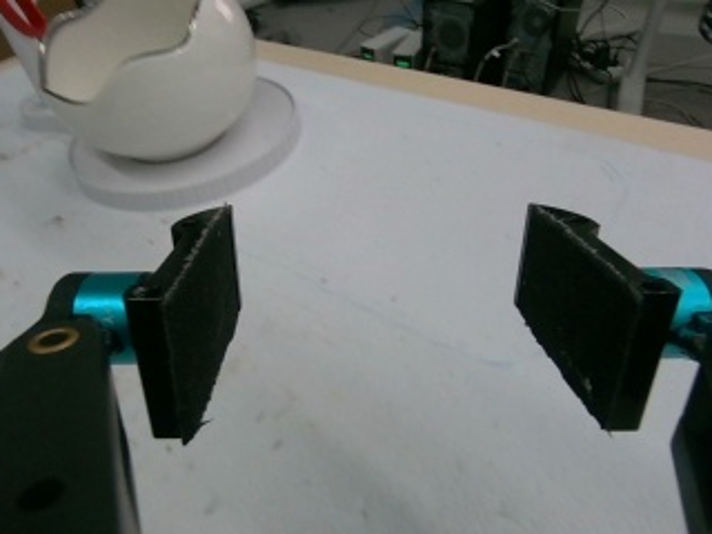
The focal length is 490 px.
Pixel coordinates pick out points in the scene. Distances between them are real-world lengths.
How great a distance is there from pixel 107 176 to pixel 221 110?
9.0 centimetres

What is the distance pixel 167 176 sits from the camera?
1.000ft

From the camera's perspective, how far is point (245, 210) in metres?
0.296

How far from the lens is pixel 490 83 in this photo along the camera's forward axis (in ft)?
5.190

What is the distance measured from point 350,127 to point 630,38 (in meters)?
1.849

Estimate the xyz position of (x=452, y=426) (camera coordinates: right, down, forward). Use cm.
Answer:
(3.8, 6.2, 19.0)

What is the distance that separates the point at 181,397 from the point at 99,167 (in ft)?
0.975

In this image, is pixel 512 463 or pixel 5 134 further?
pixel 5 134

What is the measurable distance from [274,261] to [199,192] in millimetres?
80

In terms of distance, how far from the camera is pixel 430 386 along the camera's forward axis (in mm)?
203

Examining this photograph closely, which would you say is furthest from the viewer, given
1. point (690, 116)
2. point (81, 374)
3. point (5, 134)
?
point (690, 116)

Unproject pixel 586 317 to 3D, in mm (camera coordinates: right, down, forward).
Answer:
(41, 9, 87)

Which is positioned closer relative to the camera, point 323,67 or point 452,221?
point 452,221

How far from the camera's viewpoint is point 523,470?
6.93 inches

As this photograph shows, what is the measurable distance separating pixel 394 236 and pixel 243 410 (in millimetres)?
123

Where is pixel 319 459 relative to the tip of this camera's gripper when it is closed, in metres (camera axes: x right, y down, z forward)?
(-0.019, 0.067, 0.071)

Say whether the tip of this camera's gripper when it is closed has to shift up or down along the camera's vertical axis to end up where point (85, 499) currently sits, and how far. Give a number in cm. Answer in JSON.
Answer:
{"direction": "down", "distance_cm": 1.6}

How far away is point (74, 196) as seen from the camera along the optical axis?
1.056 feet

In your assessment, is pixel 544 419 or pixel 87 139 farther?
pixel 87 139

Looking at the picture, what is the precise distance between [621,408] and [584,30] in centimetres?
209.6

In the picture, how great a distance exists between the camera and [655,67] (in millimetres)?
1738

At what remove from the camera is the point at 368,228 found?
275 millimetres

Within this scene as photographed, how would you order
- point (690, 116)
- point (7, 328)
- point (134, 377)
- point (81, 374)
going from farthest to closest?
point (690, 116), point (7, 328), point (134, 377), point (81, 374)

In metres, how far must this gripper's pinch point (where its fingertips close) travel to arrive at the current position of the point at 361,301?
0.126

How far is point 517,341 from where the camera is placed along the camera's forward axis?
8.46 inches

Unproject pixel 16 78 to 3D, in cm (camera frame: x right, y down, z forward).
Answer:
(-34.7, -19.3, 48.0)

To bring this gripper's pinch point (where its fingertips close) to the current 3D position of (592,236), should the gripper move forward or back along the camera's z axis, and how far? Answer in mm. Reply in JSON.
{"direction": "back", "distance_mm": 20}
